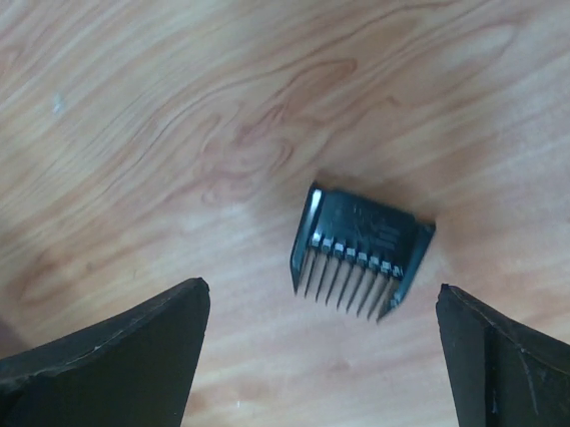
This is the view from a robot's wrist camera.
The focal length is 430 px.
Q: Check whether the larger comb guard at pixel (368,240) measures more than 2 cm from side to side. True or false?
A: true
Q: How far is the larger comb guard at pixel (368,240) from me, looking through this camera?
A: 6.3 in or so.
